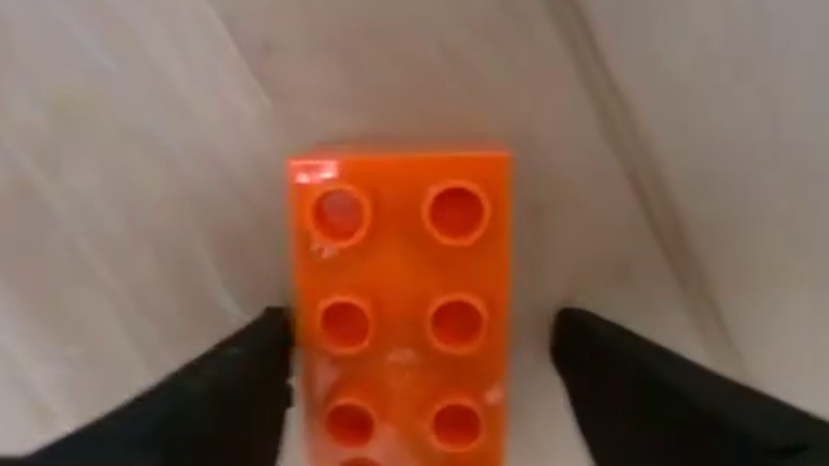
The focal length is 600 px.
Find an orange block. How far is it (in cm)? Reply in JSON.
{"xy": [398, 215], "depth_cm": 7.6}
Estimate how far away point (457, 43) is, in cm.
8.3
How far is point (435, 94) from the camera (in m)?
0.086
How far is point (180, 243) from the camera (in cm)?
9.5
